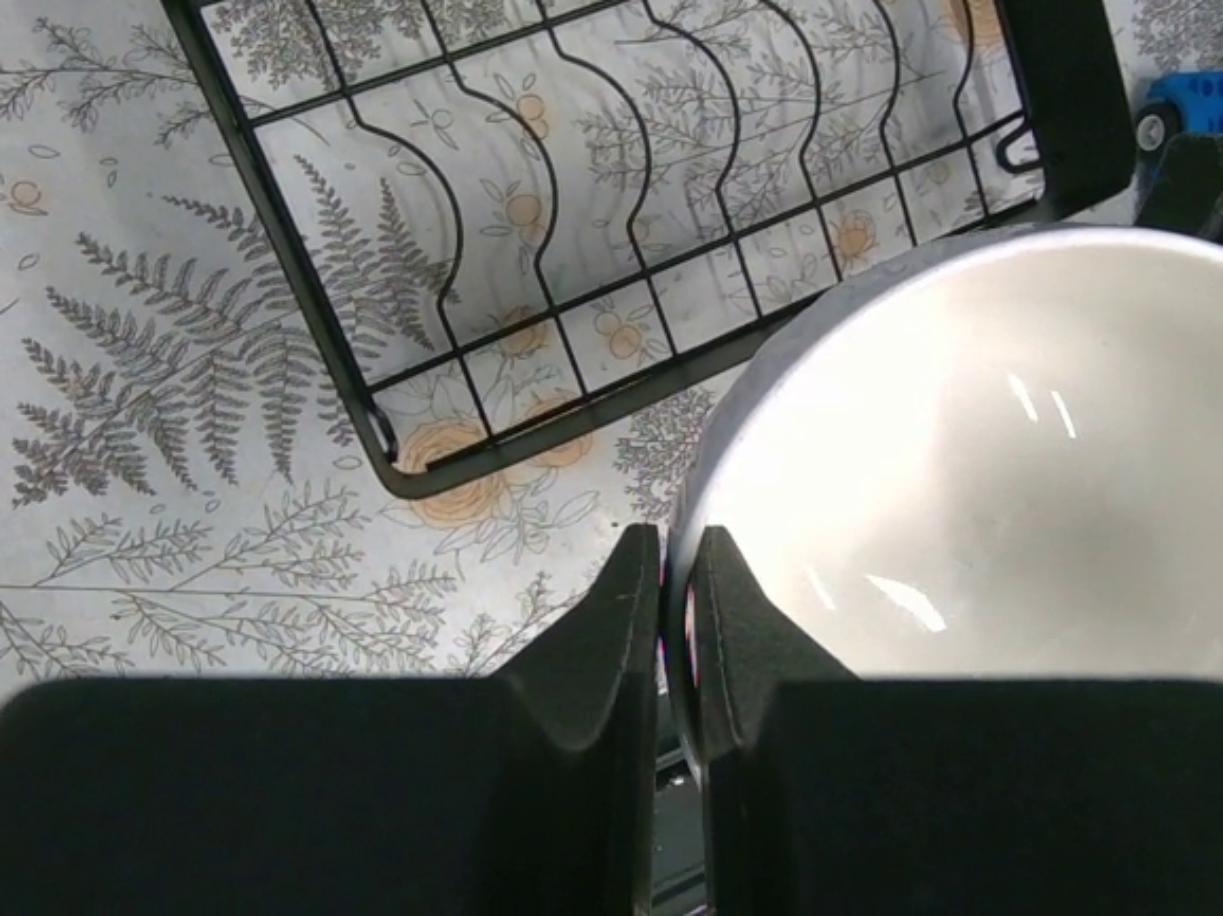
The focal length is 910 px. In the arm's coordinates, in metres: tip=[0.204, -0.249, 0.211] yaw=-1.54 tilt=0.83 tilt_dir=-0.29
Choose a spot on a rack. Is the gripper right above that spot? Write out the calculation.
Rack: pixel (828, 64)
Spot straight below the gripper: (530, 429)
Offset right in the picture ≈ 0.123 m
Offset up in the picture ≈ 0.138 m
Picture right, in the arm's axes = (cos(yaw), sin(yaw)) = (cos(-1.54), sin(-1.54)) = (0.031, -1.000)
Picture up, in the arm's axes = (-sin(yaw), cos(yaw)) = (1.000, 0.031)
Move = offset right × picture right + offset up × picture up = 0.123 × (0.031, -1.000) + 0.138 × (1.000, 0.031) = (0.142, -0.119) m
Target = tip + move = (0.204, -0.249) + (0.142, -0.119) = (0.346, -0.368) m
Distance to move = √(0.142² + (-0.119)²) = 0.185 m
Lined up (within 0.02 m)? 0.185 ≥ 0.02, so no
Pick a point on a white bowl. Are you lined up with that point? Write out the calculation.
White bowl: pixel (1059, 462)
Spot straight below the gripper: (530, 429)
Offset right in the picture ≈ 0.081 m
Offset up in the picture ≈ 0.007 m (measured parallel to the ground, though from here the point appears below the landing spot)
Picture right, in the arm's axes = (cos(yaw), sin(yaw)) = (cos(-1.54), sin(-1.54)) = (0.031, -1.000)
Picture up, in the arm's axes = (-sin(yaw), cos(yaw)) = (1.000, 0.031)
Move = offset right × picture right + offset up × picture up = 0.081 × (0.031, -1.000) + 0.007 × (1.000, 0.031) = (0.010, -0.081) m
Target = tip + move = (0.204, -0.249) + (0.010, -0.081) = (0.214, -0.330) m
Distance to move = √(0.010² + (-0.081)²) = 0.082 m
Lined up (within 0.02 m)? 0.082 ≥ 0.02, so no
